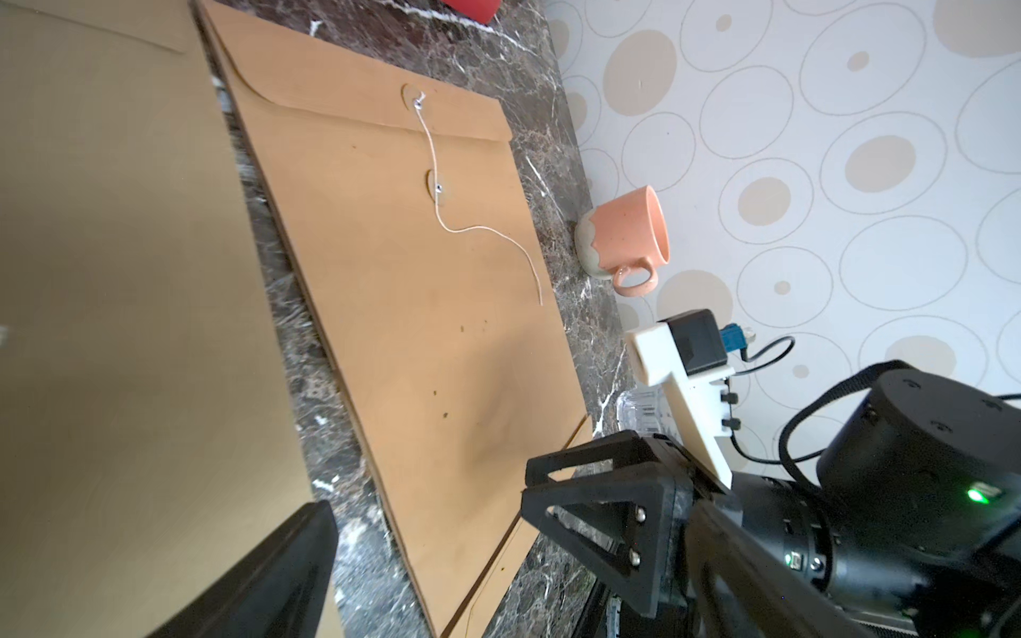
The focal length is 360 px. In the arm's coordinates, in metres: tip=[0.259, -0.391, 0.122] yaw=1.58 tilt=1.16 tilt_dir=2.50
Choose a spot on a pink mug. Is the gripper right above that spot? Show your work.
Pink mug: pixel (622, 242)
Spot straight below the gripper: (311, 499)
Error right in the image ≈ 0.282 m
Error up in the image ≈ 0.233 m
Image right, in the arm's axes = (cos(yaw), sin(yaw)) = (cos(1.58), sin(1.58)) = (-0.009, 1.000)
Image up, in the arm's axes = (-sin(yaw), cos(yaw)) = (-1.000, -0.009)
Move = error right × image right + error up × image up = 0.282 × (-0.009, 1.000) + 0.233 × (-1.000, -0.009) = (-0.236, 0.280) m
New position = tip + move = (0.259, -0.391) + (-0.236, 0.280) = (0.023, -0.111) m
Distance to move = √((-0.236)² + 0.280²) = 0.366 m
Lined up (within 0.02 m)? 0.366 ≥ 0.02, so no
